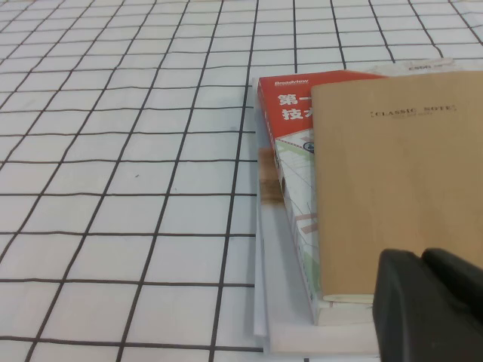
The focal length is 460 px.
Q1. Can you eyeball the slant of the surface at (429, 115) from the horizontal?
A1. 3°.

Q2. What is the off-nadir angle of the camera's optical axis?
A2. 50°.

